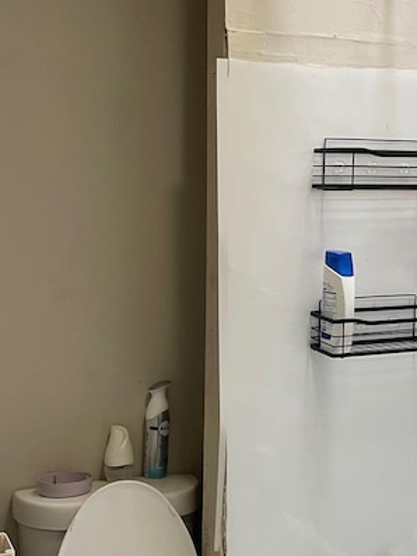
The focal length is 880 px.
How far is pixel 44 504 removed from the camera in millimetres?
2034

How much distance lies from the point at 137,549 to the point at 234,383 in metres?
0.45

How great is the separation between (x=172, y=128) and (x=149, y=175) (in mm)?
134

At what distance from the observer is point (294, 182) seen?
6.65 feet

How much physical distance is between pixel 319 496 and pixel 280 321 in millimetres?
440

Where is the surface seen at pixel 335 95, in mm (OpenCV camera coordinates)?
(296, -423, 2052)

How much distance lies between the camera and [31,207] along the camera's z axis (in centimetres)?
211

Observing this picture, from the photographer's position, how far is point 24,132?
6.88 feet

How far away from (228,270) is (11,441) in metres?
0.67

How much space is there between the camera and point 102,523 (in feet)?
6.64

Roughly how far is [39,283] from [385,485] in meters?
0.98

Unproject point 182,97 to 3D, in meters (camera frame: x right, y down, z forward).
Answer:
(-0.06, -0.45, 2.22)

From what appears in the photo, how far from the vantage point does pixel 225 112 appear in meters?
1.97

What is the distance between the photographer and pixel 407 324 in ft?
6.98

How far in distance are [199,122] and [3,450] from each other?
0.94 metres

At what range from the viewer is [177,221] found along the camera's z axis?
2.24 metres

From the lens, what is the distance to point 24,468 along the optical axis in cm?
214

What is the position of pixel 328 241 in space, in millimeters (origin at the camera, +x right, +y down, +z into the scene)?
(282, -85, 2063)
